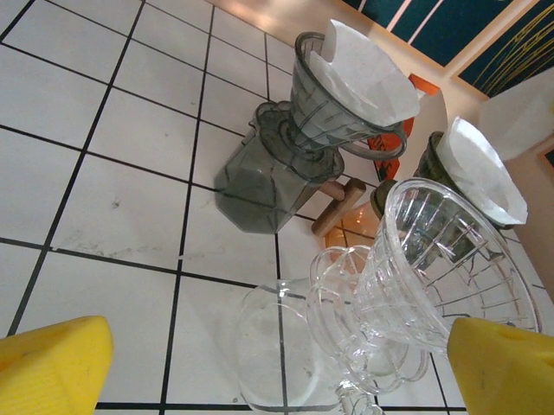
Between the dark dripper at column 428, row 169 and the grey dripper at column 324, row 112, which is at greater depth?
My answer is the dark dripper.
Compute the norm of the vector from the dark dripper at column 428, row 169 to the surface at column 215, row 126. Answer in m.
0.248 m or so.
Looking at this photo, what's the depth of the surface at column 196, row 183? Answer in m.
Somewhere near 0.353 m.
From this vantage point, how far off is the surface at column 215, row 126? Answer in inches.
Depth: 16.4 in.
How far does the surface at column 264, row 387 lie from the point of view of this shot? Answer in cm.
The camera is 27.5 cm from the surface at column 264, row 387.
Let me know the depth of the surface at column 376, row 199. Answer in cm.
It's about 33.5 cm away.
